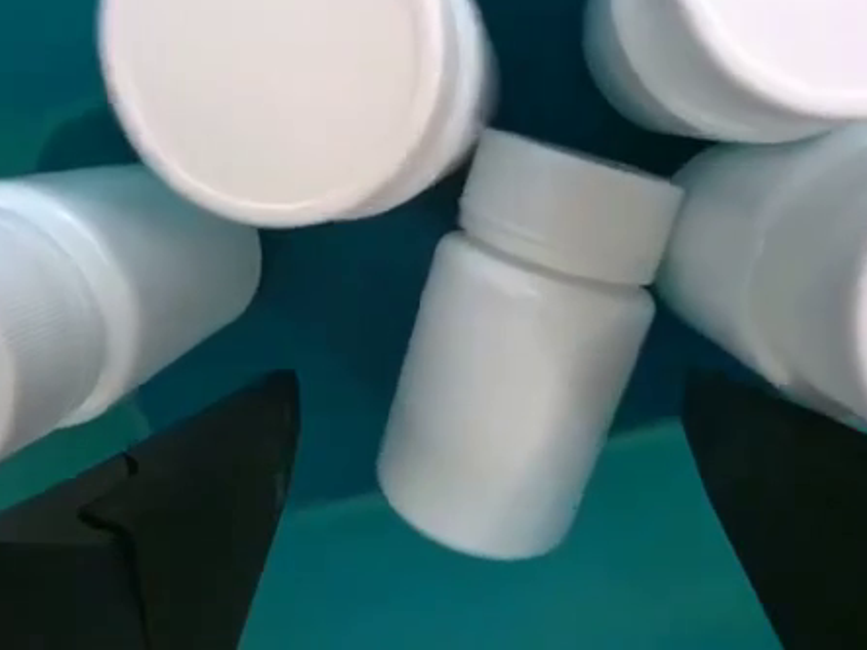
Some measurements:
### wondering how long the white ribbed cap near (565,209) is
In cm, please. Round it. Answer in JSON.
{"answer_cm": 3}

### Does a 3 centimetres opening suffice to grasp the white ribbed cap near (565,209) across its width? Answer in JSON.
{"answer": true}

